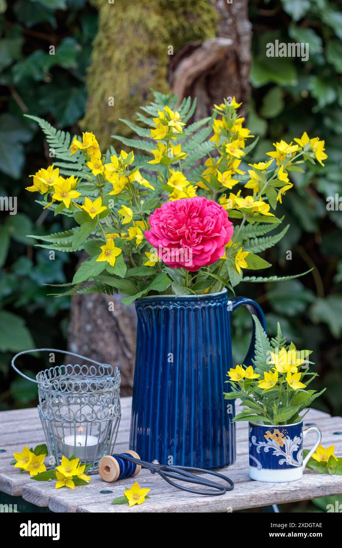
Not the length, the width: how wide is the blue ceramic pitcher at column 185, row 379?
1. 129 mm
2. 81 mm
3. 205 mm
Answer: 1
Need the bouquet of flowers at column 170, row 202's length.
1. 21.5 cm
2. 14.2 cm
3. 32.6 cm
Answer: 3
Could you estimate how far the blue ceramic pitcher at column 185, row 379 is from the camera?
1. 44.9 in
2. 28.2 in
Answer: 1
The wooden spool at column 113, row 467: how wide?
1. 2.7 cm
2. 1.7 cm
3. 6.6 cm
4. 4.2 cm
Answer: 1
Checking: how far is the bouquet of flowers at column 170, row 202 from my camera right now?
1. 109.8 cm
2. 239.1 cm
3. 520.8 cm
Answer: 1
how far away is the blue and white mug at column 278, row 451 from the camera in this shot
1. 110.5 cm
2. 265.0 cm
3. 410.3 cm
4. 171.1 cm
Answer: 1
